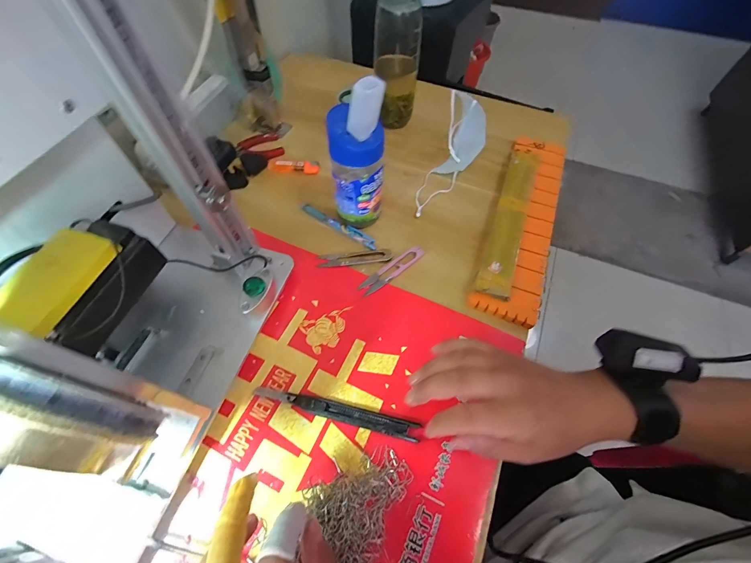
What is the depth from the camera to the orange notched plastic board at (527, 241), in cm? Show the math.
Edge pixels: (552, 143), (500, 318)
Actual size across the view ≈ 26.7 cm
Size in pixels = √((552 − 500)² + (318 − 143)²) = 183 px
Focal length ≈ 320 px
Depth = focal length × actual size / size in pixels = 320 × 26.7 / 183 = 46.7 cm
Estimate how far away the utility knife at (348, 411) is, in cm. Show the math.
Edge pixels: (256, 388), (414, 432)
Actual size across the view ≈ 16.8 cm
Size in pixels = √((414 − 256)² + (432 − 388)²) = 164 px
Depth = focal length × actual size / size in pixels = 320 × 16.8 / 164 = 32.8 cm
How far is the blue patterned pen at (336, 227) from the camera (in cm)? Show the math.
Edge pixels: (303, 205), (376, 247)
Actual size across the view ≈ 12.0 cm
Size in pixels = √((376 − 303)² + (247 − 205)²) = 84 px
Depth = focal length × actual size / size in pixels = 320 × 12.0 / 84 = 45.7 cm
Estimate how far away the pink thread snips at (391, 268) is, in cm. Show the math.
Edge pixels: (359, 290), (421, 248)
Actual size across the view ≈ 9.9 cm
Size in pixels = √((421 − 359)² + (290 − 248)²) = 75 px
Depth = focal length × actual size / size in pixels = 320 × 9.9 / 75 = 42.2 cm
